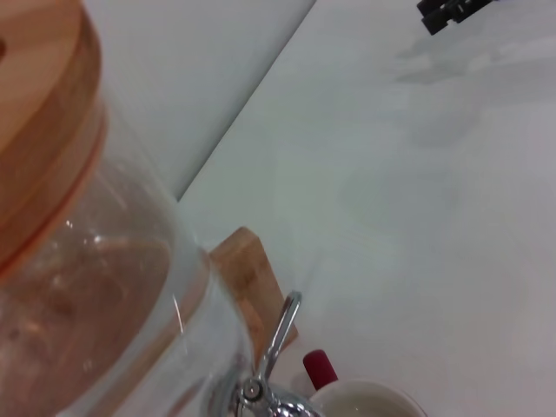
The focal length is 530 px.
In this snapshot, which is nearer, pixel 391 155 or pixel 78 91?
pixel 78 91

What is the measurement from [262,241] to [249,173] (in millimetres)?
92

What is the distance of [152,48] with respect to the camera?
0.48m

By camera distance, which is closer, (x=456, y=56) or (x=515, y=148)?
(x=515, y=148)

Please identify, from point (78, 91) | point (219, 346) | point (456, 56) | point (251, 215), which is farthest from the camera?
point (456, 56)

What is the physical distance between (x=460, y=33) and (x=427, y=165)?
20.3 cm

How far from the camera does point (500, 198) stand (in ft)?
1.50

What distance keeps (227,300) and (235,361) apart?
0.03 m

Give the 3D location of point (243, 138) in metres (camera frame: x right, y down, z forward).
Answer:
(-0.032, -0.080, 0.586)

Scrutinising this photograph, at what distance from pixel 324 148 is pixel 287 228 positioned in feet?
0.34

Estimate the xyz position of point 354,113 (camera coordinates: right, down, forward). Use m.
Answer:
(0.088, -0.105, 0.568)

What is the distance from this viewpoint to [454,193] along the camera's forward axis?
472mm

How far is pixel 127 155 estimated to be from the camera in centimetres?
48.4

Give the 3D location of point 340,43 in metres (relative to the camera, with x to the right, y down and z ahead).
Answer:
(0.083, -0.204, 0.650)

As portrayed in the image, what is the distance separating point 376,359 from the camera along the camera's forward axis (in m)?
0.40

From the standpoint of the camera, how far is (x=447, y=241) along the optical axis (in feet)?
1.46

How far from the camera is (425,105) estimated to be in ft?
1.80

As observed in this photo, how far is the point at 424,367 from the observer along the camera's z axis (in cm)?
38.5

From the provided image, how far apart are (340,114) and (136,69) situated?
21.9cm

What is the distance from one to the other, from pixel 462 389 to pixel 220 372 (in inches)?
7.38

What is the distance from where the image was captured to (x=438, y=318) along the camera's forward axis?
405mm

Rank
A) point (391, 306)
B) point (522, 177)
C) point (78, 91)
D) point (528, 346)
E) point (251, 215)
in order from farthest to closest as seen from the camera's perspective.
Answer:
point (251, 215)
point (522, 177)
point (391, 306)
point (528, 346)
point (78, 91)

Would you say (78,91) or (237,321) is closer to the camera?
(78,91)
